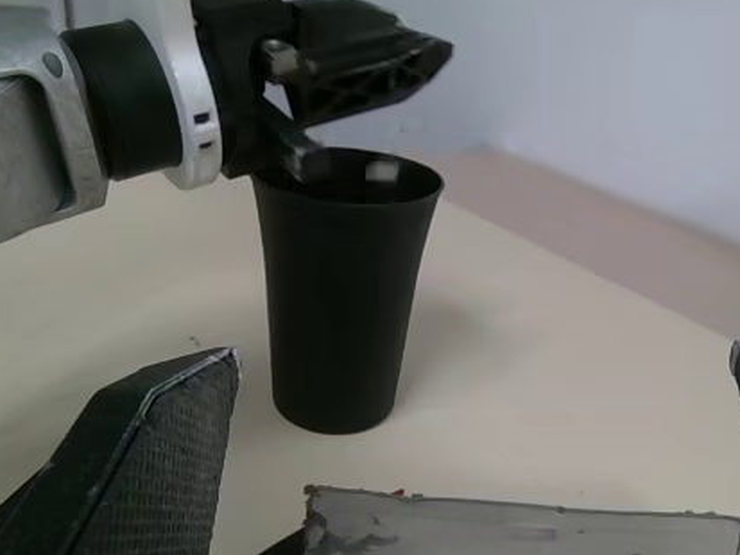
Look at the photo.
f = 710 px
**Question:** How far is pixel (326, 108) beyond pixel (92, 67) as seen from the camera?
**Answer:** 42 mm

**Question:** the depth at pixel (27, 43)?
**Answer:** 203 mm

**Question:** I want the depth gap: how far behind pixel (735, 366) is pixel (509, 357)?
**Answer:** 295 mm

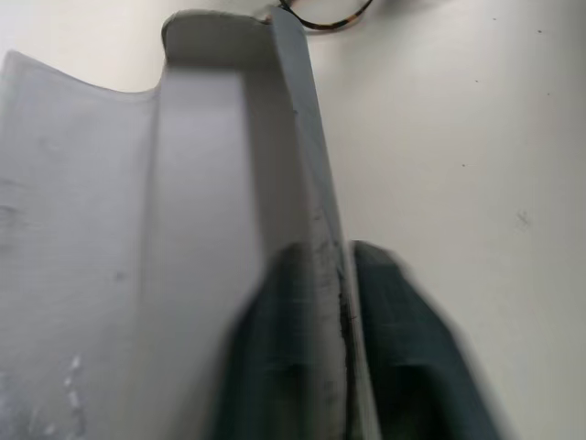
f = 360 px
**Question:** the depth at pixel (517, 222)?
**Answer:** 117 mm

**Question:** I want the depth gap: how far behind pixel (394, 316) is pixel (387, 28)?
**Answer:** 92 mm

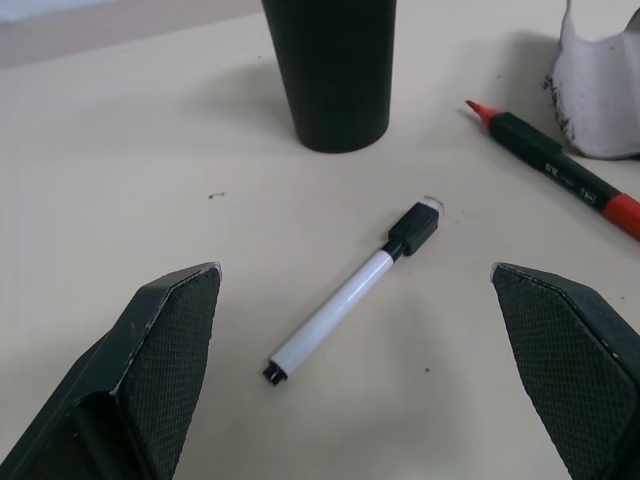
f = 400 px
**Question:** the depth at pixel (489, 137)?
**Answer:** 217 mm

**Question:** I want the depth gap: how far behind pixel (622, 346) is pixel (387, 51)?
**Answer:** 136 mm

